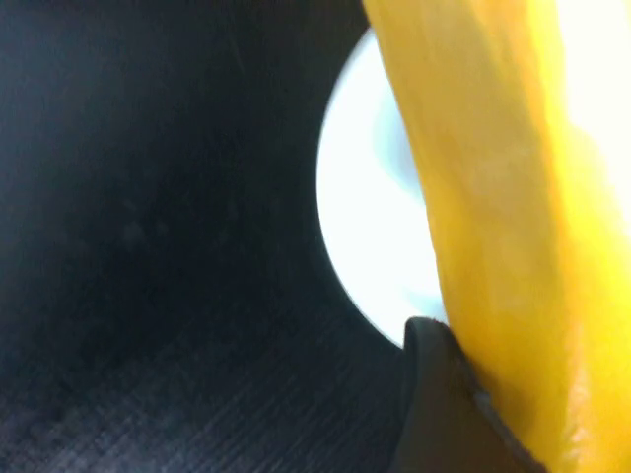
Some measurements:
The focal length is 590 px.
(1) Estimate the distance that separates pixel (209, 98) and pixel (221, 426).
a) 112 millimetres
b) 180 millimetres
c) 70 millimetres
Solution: b)
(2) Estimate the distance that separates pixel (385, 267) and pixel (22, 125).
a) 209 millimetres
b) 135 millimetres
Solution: a)
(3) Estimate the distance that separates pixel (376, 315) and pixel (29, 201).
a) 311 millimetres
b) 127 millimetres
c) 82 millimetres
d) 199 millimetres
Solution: d)
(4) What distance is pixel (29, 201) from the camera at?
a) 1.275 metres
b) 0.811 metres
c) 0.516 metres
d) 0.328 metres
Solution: d)
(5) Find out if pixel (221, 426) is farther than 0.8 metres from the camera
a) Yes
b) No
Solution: b)
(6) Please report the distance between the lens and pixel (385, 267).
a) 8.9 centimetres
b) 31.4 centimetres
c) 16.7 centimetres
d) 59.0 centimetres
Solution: b)
